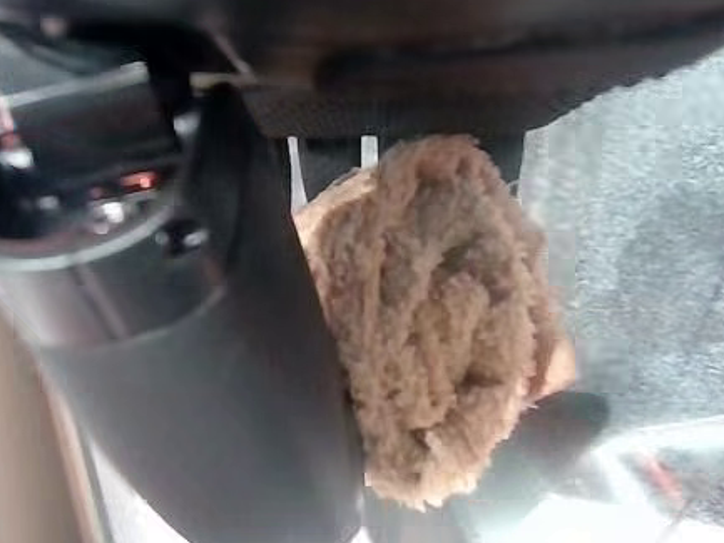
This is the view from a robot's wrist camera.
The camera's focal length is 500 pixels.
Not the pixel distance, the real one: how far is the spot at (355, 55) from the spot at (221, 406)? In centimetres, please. ~4.6 centimetres
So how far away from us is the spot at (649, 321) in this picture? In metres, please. ~0.556 metres
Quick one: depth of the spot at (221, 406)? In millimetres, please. ~67 millimetres
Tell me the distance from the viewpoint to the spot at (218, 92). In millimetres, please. ~60 millimetres
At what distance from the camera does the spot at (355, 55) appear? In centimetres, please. ~5.5 centimetres
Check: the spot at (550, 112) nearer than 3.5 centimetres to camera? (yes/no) no
